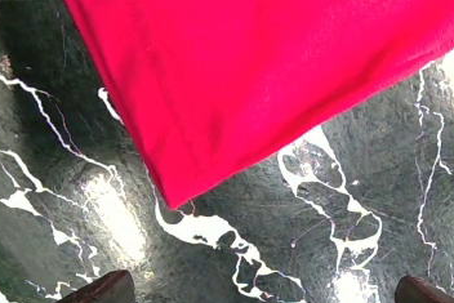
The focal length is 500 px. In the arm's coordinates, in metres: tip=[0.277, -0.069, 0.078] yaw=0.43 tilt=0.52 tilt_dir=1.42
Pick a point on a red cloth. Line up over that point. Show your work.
Red cloth: pixel (236, 25)
Spot straight below the gripper: (216, 199)
Error right in the image ~ 0.008 m
Error up in the image ~ 0.068 m
Image right, in the arm's axes = (cos(yaw), sin(yaw)) = (cos(0.43), sin(0.43)) = (0.909, 0.417)
Image up, in the arm's axes = (-sin(yaw), cos(yaw)) = (-0.417, 0.909)
Move = error right * image right + error up * image up = 0.008 * (0.909, 0.417) + 0.068 * (-0.417, 0.909) = (-0.021, 0.065) m
Goal = tip + move = (0.277, -0.069) + (-0.021, 0.065) = (0.256, -0.004) m
Distance to move = sqrt((-0.021)**2 + 0.065**2) = 0.068 m
Already lined up (within 0.02 m)? 0.068 >= 0.02, so no
